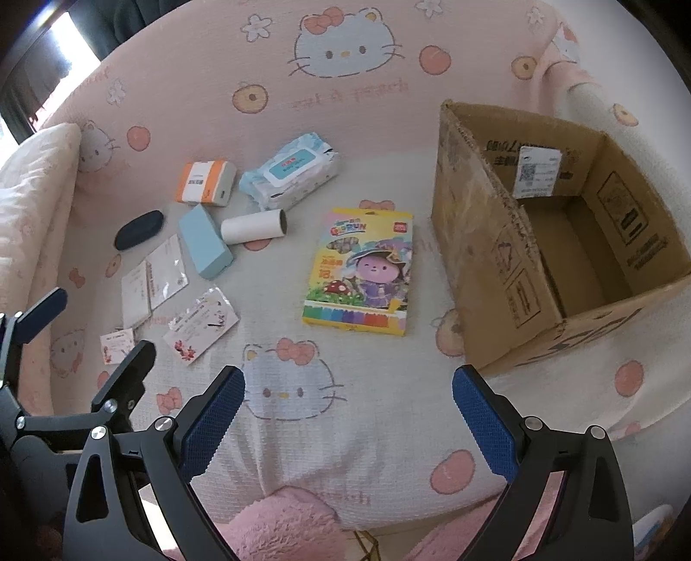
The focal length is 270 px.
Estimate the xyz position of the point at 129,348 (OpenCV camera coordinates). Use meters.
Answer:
(-0.341, 0.088, 0.311)

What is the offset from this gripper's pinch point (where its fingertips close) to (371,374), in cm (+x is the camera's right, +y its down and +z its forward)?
(2.7, 5.5, 15.8)

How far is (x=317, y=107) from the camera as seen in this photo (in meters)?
0.389

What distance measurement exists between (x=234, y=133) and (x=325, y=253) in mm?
307

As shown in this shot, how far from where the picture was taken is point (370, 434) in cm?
25.2

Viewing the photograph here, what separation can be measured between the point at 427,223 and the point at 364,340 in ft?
0.642

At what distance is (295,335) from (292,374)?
0.047m

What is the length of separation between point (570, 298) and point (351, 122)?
1.534 feet

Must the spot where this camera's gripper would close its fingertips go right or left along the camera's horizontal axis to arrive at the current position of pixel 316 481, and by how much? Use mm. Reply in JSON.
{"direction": "left", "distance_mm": 33}

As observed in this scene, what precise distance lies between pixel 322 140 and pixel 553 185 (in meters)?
0.397

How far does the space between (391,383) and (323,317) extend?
0.110 m

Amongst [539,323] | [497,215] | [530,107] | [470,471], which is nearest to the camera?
[539,323]

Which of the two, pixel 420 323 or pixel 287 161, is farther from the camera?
pixel 287 161

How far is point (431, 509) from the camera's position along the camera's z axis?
0.209 metres

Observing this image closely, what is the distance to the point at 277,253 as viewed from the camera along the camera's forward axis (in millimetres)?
375

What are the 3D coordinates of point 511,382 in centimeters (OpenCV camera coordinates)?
(19.5, 10.6, 25.8)

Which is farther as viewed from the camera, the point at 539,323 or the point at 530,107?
the point at 530,107

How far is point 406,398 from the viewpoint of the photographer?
0.269 m

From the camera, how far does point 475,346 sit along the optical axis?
0.248 meters

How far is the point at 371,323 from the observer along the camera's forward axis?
30.4 cm

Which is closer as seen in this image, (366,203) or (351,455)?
(351,455)

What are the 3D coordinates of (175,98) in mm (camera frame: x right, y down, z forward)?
(-329, -375, 330)

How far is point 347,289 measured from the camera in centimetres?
32.7

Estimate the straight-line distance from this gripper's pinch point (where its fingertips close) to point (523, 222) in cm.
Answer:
13.6

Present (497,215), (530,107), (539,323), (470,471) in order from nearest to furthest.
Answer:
(539,323) → (497,215) → (470,471) → (530,107)

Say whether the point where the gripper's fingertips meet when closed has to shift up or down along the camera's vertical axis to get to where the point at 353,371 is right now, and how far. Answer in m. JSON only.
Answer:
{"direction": "down", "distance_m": 0.051}

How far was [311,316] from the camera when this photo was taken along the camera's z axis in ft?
1.034
